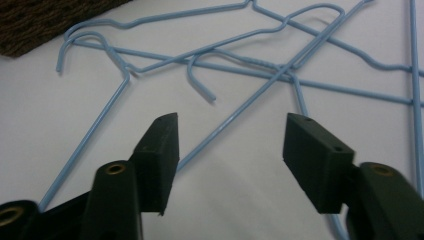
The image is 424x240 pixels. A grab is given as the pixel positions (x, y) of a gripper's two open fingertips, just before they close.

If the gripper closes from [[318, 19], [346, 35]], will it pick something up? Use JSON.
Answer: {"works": true}

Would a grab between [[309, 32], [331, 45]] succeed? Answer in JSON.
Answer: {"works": true}

